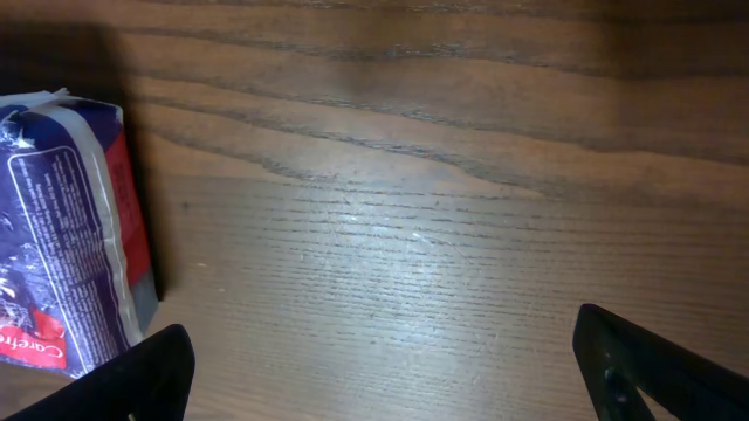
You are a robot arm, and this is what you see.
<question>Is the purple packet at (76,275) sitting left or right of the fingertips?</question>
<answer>left</answer>
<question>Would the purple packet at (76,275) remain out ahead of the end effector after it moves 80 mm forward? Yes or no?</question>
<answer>no</answer>
